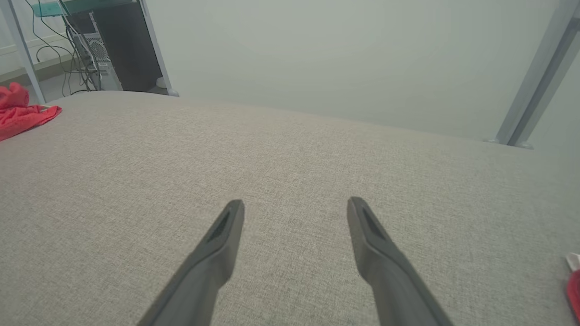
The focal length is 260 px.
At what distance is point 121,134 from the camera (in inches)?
13.68

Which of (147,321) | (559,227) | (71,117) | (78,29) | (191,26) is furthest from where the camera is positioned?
(78,29)

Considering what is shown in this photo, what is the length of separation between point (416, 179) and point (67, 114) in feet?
1.745

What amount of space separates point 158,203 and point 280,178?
4.46 inches

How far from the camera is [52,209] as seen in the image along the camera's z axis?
9.15 inches

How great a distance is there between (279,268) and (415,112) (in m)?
0.588

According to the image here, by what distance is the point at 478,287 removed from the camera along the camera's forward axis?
158 millimetres

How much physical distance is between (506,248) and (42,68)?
9.147 feet

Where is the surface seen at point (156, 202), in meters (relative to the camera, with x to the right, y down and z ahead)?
(-0.121, 0.036, 0.232)

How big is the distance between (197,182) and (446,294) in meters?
0.225

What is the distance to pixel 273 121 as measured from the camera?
1.248 ft

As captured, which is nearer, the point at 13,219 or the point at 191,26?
the point at 13,219

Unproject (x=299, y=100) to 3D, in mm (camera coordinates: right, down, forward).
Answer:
(27, -173, 740)

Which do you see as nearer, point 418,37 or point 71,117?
point 71,117

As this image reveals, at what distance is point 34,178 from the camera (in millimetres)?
272

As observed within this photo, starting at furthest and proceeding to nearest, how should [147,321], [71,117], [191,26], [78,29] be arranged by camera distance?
[78,29]
[191,26]
[71,117]
[147,321]

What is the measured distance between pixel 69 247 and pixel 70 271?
0.083ft

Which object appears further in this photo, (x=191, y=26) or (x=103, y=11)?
(x=103, y=11)

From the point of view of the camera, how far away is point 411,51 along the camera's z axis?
57.0 cm

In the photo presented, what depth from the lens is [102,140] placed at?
334mm

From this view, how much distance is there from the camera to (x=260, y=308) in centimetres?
15.3

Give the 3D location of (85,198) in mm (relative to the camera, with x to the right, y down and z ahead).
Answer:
(-195, 33, 241)

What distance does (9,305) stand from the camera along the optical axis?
0.533ft
